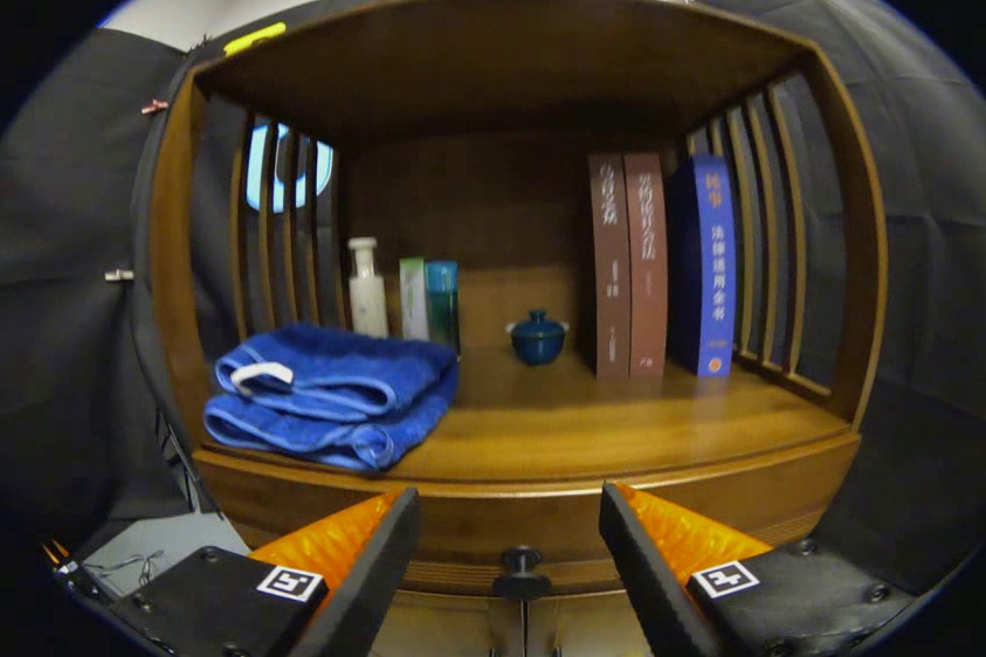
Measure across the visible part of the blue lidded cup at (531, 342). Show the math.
True size ≈ 7.1 cm
Endpoints: (514, 355), (562, 321)
Size in pixels = √((562 − 514)² + (355 − 321)²) = 59 px
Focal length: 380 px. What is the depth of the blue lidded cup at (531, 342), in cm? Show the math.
Depth = focal length × true size / size in pixels = 380 × 7.1 / 59 = 45.7 cm
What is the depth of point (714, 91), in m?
0.296
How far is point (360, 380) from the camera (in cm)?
24.6
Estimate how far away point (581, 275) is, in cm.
53.1
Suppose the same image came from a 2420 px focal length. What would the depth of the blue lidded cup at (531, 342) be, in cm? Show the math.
Depth = focal length × true size / size in pixels = 2420 × 7.1 / 59 = 291.2 cm
